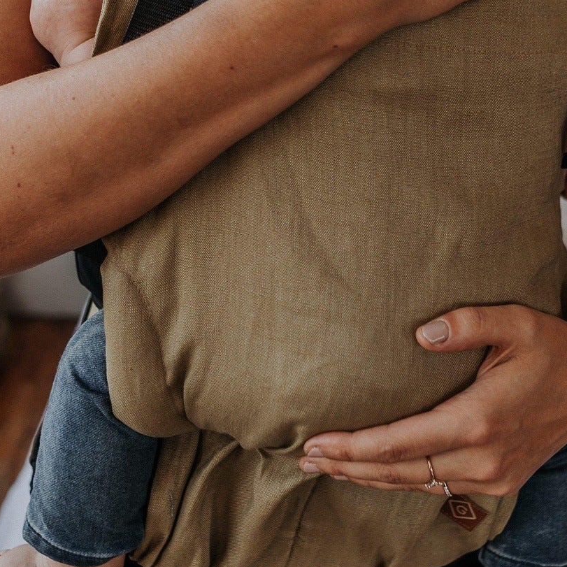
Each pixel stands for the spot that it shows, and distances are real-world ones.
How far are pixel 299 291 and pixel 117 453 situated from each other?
0.19 m

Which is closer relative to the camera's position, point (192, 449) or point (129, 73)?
point (129, 73)

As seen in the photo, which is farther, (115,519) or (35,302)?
(35,302)

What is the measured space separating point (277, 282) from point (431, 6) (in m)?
0.19

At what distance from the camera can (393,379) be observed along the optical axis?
0.66m

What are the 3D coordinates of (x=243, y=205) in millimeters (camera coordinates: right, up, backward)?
(-25, 49, -619)

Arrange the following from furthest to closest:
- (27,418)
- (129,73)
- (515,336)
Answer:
(27,418) → (515,336) → (129,73)

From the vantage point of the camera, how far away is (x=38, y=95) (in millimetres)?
589

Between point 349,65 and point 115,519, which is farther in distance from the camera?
point 115,519

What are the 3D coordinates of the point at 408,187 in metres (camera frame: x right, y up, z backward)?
(0.08, 0.06, -0.62)

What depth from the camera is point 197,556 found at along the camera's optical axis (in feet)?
2.43

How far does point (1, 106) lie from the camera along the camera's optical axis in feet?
1.97

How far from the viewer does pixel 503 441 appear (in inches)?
27.1

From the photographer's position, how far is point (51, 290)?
3.13 m

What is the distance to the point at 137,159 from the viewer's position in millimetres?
583

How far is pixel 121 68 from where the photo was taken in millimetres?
575

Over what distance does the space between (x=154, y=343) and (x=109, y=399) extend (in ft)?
0.25

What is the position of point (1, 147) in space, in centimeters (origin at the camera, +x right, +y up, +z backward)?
(-17, 8, -60)

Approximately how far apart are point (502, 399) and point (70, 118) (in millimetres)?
332

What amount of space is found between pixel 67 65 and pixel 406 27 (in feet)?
0.70

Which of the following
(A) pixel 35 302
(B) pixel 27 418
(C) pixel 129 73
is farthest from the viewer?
(A) pixel 35 302

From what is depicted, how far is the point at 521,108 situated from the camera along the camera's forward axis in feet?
2.11

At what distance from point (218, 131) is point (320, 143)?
7cm
